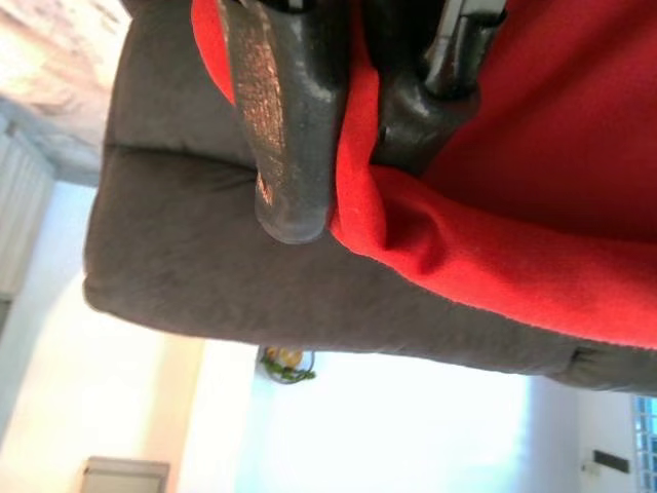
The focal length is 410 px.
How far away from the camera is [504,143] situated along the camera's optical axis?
0.271 ft

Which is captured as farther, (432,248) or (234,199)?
(234,199)

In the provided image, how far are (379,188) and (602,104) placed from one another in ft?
0.180

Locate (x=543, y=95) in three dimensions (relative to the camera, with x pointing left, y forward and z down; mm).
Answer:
(-43, 81, -31)

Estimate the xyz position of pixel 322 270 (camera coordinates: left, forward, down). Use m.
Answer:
(0.009, 0.487, 0.029)

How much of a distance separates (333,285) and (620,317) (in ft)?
1.414

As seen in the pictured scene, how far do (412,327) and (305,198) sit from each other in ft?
1.586

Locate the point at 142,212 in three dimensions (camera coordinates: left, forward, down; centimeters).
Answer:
(22.0, 47.2, -4.0)

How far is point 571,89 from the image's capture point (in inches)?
3.22

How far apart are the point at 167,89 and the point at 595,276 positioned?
50.4 cm

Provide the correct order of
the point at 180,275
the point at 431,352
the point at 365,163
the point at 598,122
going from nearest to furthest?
1. the point at 365,163
2. the point at 598,122
3. the point at 180,275
4. the point at 431,352

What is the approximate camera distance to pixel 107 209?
0.488 meters

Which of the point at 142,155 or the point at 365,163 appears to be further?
the point at 142,155

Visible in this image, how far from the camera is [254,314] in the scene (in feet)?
1.621

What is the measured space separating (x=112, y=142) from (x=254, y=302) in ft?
0.894

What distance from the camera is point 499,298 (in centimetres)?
6.4

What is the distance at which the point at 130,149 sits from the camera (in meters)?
0.495

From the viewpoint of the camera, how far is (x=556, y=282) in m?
0.063

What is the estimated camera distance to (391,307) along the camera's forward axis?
1.667 feet

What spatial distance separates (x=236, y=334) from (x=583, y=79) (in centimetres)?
48.9

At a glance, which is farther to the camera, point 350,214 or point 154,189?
point 154,189

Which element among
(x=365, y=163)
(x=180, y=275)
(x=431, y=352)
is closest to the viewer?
(x=365, y=163)

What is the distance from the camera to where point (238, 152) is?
49.1 cm
